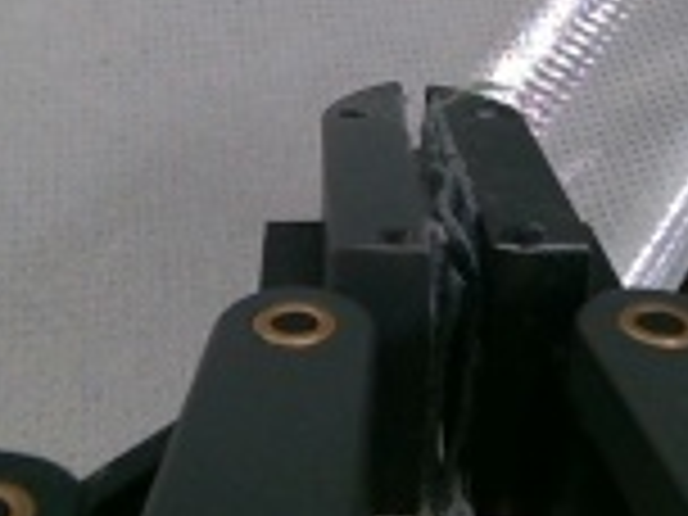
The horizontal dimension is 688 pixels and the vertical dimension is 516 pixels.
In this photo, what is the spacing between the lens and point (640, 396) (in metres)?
0.065

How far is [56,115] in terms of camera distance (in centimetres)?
12.7

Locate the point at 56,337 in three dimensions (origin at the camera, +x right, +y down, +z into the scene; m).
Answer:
(-0.034, 0.009, 0.116)

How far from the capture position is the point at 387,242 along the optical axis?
0.080m

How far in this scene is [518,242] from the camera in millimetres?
79

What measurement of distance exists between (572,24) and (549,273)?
63 mm

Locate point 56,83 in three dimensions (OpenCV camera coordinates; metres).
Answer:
(-0.038, -0.023, 0.128)

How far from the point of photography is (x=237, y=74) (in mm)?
132

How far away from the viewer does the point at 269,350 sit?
2.80 inches

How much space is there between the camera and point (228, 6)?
13.4cm

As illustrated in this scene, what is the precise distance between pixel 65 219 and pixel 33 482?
6.7 centimetres

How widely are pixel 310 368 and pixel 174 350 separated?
1.56 inches

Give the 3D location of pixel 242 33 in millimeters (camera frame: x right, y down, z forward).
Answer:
(-14, -31, 134)

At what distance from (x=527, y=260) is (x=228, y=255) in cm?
4.6

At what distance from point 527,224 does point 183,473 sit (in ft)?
0.118

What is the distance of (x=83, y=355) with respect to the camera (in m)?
0.108

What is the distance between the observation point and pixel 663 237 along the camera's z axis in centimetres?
10.0
